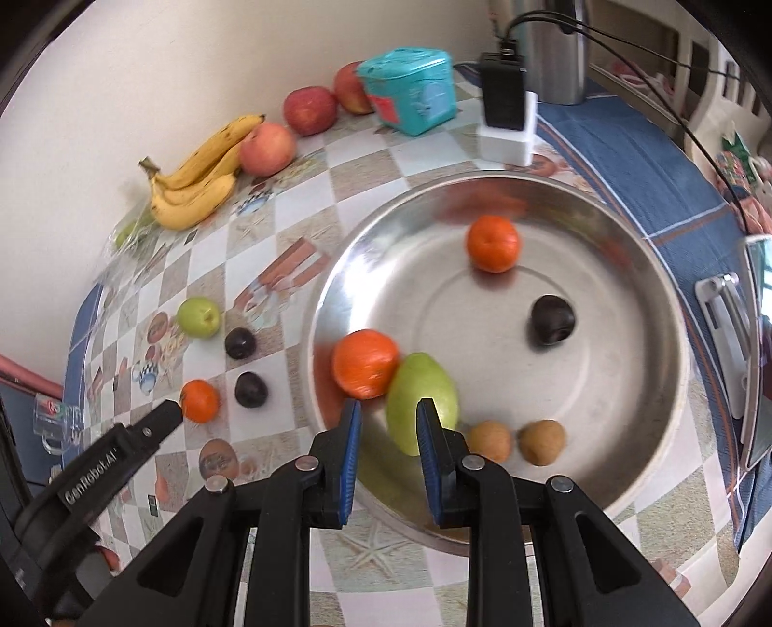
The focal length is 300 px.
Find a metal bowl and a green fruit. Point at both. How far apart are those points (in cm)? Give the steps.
Metal bowl: pixel (400, 277), depth ≈ 20.3 cm
Green fruit: pixel (419, 377), depth ≈ 14.3 cm
Difference across the image ≈ 6.1 cm
Depth difference = 20.3 - 14.3 = 6.0 cm
Straight-line distance = √(difference across the image² + depth difference²) = √(6.1² + 6.0²) = 8.6 cm
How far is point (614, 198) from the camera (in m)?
0.175
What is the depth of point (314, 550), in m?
0.155
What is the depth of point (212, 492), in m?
0.061
